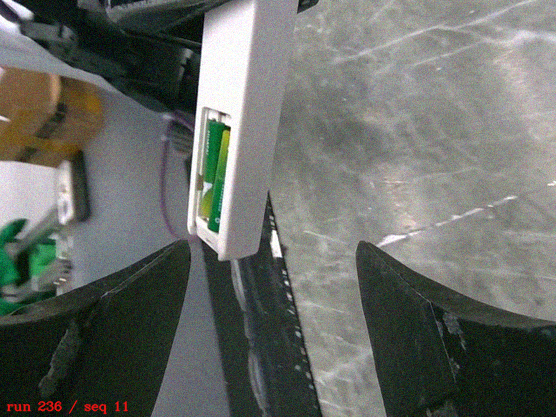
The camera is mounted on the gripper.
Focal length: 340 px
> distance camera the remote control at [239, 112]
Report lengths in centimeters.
12.5
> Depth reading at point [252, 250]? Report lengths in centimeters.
15.4
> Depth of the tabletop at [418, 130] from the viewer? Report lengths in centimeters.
29.5
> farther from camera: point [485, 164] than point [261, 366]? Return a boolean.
false
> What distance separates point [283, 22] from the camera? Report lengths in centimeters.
12.0
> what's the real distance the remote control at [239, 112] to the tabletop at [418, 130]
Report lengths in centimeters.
21.8
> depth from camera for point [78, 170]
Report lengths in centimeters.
68.8
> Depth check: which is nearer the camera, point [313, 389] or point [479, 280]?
point [479, 280]
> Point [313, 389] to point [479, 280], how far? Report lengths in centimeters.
18.1
